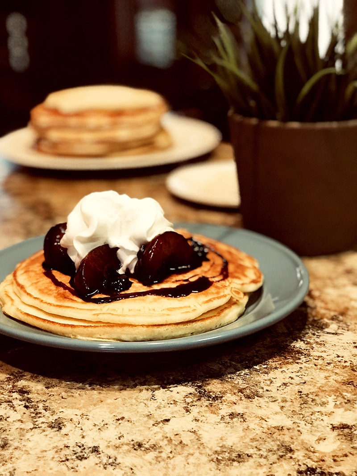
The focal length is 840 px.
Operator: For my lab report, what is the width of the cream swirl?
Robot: Approximately 59 mm.
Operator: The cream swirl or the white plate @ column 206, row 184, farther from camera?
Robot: The white plate is deeper.
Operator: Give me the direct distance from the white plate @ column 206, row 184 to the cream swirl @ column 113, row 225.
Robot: Around 280 mm.
